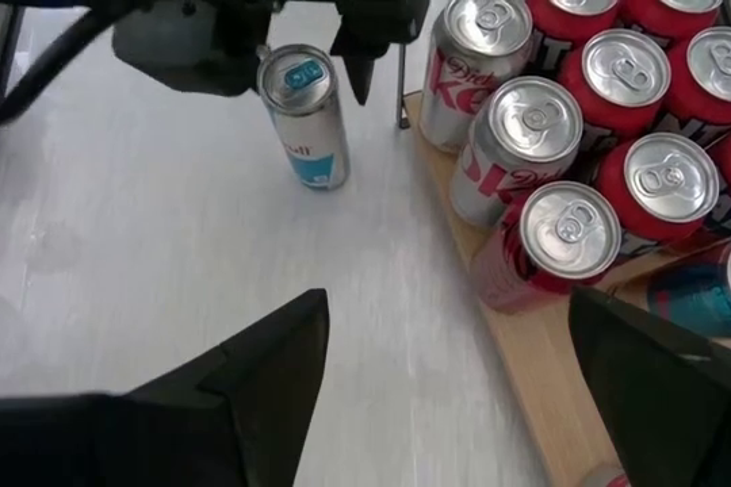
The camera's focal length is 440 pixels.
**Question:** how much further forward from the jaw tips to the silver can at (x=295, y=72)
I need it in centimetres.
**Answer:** 21.5 cm

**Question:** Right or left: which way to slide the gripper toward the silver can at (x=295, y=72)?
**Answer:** left

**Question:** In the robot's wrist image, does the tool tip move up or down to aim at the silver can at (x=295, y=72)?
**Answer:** up

